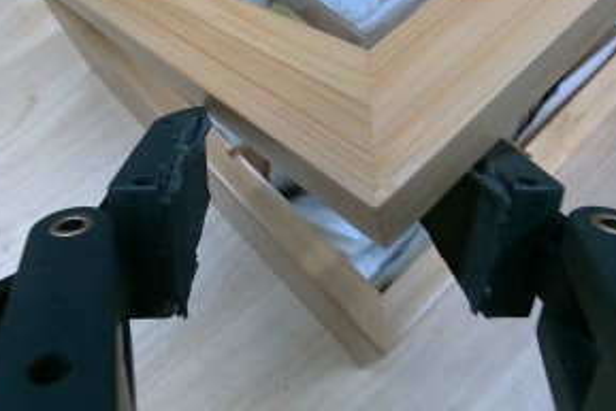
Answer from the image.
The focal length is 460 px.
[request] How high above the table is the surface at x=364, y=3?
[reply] 6.2 centimetres
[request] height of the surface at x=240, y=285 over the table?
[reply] 0.0 centimetres
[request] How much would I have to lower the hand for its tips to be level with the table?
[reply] 11.5 centimetres
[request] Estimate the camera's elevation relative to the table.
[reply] 21.5 centimetres
